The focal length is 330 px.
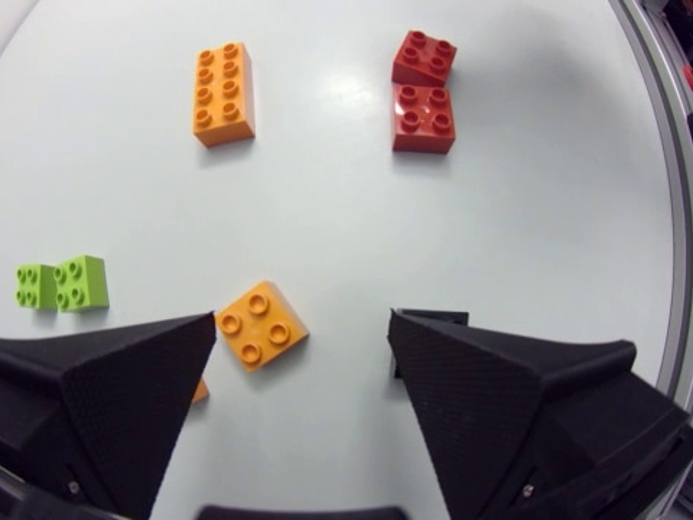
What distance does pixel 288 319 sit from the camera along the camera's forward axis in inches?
5.58

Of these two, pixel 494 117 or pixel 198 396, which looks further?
pixel 494 117

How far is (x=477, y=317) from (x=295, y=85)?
6.55 inches

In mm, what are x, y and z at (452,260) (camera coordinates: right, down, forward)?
(54, 1, 162)

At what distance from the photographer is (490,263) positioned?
0.527 ft

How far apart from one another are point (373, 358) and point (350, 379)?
0.01 metres

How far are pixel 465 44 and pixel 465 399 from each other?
21.5 cm

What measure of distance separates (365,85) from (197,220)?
4.97 inches

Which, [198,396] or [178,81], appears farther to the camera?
[178,81]

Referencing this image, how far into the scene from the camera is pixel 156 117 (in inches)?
7.00

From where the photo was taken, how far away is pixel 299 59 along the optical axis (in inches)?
7.06

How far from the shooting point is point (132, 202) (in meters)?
0.17

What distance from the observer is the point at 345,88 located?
0.17m

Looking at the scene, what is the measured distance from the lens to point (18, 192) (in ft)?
0.58

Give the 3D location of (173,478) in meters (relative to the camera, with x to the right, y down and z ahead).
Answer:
(-0.099, 0.139, 0.149)

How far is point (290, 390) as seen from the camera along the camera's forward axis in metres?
0.16

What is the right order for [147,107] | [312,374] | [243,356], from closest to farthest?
[243,356] → [312,374] → [147,107]

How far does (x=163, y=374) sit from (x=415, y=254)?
12.5cm

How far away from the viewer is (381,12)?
0.603 ft

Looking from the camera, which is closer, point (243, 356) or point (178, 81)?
point (243, 356)

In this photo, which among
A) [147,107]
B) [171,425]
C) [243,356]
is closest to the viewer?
[171,425]

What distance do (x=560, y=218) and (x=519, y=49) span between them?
125 mm

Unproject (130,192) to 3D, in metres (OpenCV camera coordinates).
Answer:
(-0.135, -0.041, 0.171)
